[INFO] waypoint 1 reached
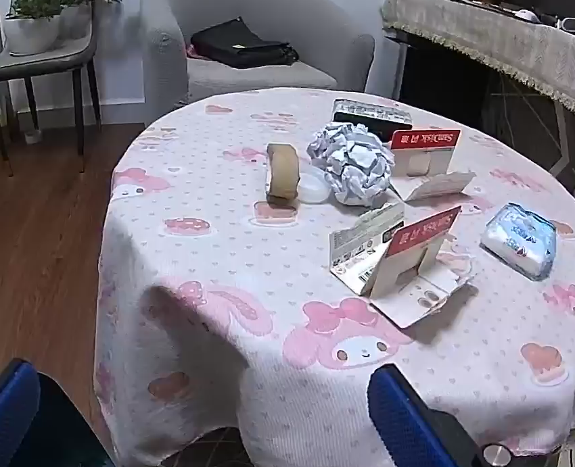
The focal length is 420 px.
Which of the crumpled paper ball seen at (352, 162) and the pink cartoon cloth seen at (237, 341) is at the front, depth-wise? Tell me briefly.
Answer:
The pink cartoon cloth is closer.
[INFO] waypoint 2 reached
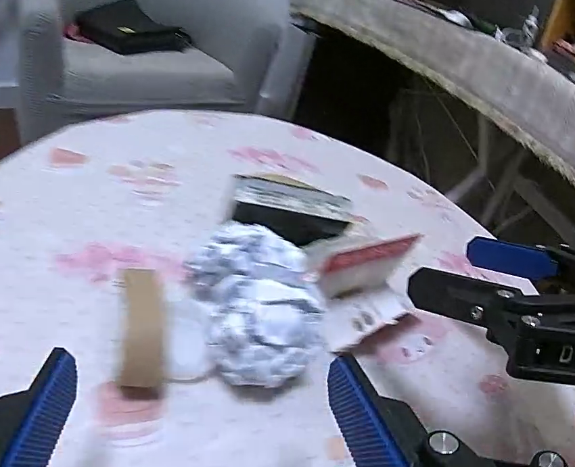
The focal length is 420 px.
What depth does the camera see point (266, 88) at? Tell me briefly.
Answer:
It's 180.0 cm away.
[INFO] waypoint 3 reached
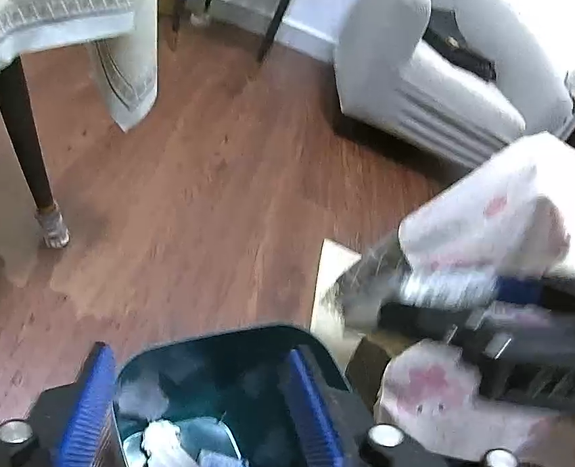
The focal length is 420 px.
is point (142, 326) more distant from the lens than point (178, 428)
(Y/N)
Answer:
Y
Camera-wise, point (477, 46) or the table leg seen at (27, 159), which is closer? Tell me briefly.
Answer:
The table leg seen at (27, 159) is closer to the camera.
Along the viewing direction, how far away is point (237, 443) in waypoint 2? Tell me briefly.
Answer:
Somewhere near 16.4 cm.
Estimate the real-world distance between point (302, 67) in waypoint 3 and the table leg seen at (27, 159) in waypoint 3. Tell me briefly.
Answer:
The distance is about 127.9 cm.
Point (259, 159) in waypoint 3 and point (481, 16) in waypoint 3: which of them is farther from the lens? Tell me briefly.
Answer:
Point (481, 16) in waypoint 3, I'd say.
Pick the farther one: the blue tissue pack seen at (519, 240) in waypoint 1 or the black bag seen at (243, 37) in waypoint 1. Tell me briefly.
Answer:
The black bag.
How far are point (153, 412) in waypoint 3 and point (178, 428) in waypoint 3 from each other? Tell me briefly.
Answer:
Close to 4.2 cm.
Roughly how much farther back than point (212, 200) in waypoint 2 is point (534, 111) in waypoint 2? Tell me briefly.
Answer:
Depth difference is 47.4 cm.
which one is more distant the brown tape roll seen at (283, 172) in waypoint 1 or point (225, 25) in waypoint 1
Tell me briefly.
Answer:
Farther: point (225, 25) in waypoint 1
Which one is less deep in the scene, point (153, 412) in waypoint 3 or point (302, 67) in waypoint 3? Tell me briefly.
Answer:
Point (153, 412) in waypoint 3.
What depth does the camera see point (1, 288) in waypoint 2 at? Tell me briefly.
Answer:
17.9 cm or so.
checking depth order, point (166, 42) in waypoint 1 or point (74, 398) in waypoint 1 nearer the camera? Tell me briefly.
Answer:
Point (74, 398) in waypoint 1 is closer.
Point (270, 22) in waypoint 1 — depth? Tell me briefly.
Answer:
Maybe 145.4 cm.
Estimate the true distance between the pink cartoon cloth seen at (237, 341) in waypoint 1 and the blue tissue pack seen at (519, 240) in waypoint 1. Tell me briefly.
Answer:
I'd say 21.9 cm.
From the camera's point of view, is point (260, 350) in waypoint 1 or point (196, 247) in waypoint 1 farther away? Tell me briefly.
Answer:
The farther one is point (196, 247) in waypoint 1.
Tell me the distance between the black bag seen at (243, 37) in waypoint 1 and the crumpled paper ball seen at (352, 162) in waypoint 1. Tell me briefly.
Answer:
About 131.7 cm.
